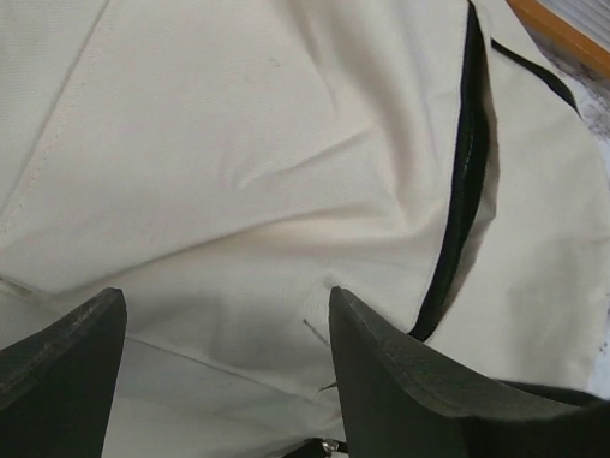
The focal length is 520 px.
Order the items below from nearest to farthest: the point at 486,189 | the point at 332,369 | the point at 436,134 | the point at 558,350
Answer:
the point at 332,369, the point at 436,134, the point at 486,189, the point at 558,350

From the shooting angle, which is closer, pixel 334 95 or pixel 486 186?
pixel 334 95

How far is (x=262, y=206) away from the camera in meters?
0.20

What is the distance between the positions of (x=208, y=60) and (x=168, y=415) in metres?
0.15

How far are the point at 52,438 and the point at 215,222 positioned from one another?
0.10 meters

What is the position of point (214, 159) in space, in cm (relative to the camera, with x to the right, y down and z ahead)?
(-3.4, -2.6, 19.5)

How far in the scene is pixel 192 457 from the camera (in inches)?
9.22

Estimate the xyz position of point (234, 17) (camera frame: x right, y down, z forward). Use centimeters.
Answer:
(-2.9, -8.7, 21.3)

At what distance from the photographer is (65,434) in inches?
3.68

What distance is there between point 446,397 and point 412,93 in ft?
0.61

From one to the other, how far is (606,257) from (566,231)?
1.13 inches

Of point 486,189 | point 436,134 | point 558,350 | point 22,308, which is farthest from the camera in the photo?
point 558,350

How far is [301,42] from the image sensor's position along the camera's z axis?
22.8 cm

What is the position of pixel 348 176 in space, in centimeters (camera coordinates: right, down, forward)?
(1.8, -2.2, 22.5)

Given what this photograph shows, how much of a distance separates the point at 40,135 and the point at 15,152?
1.0 cm

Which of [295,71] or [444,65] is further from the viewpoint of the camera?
[444,65]

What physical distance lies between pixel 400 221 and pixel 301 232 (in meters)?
0.05

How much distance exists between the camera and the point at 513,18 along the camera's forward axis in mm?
351

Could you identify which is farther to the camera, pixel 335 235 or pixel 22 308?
pixel 335 235

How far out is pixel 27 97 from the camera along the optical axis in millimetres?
165

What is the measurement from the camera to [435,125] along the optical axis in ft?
0.83

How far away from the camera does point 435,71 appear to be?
0.26 metres

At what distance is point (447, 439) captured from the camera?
0.208ft
